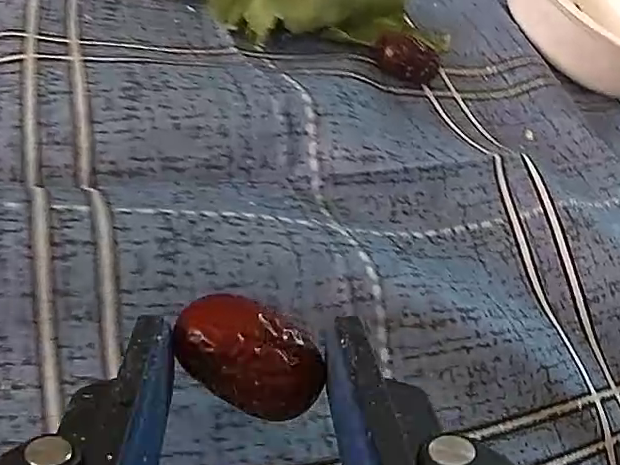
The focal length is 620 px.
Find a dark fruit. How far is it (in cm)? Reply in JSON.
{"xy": [239, 346], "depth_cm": 11.7}
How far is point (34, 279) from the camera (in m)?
0.133
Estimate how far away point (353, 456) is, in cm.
8.5
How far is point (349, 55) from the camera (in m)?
0.238
